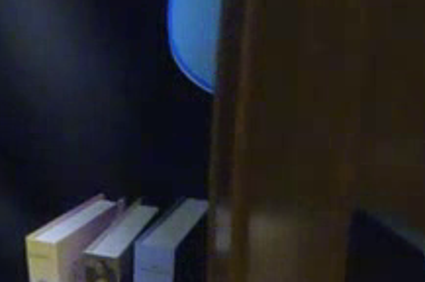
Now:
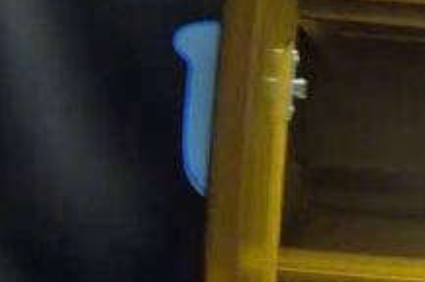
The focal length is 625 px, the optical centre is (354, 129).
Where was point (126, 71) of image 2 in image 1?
out of view
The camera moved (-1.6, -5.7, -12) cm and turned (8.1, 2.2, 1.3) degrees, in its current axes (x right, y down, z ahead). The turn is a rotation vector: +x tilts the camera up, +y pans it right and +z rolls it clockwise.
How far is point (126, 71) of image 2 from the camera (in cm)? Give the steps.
In image 1: out of view, so can't triangulate
Depth by eye ≈ 86.4 cm
